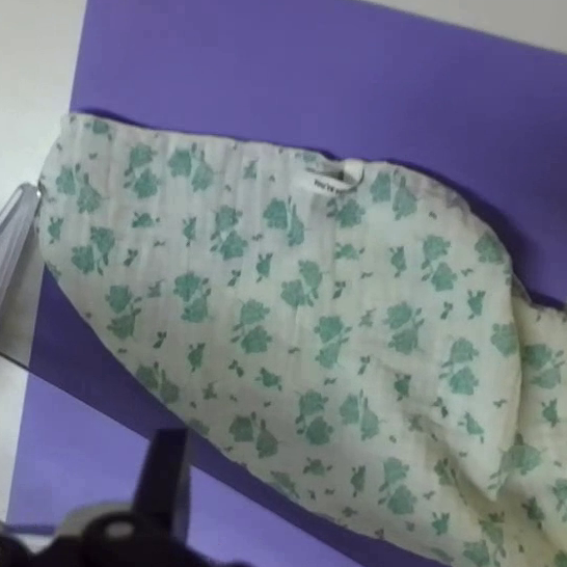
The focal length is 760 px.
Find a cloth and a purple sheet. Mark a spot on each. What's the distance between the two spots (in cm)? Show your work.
Cloth: at (286, 278), depth ≈ 37.4 cm
Purple sheet: at (336, 76), depth ≈ 35.4 cm
Offset across the image ≈ 9.4 cm
Depth offset = 37.4 − 35.4 = 2.0 cm
Straight-line distance = √(offset across the image² + depth offset²) = √(9.4² + 2.0²) = 9.6 cm
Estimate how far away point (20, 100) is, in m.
0.384
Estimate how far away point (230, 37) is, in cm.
35.8
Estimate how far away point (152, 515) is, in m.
0.123
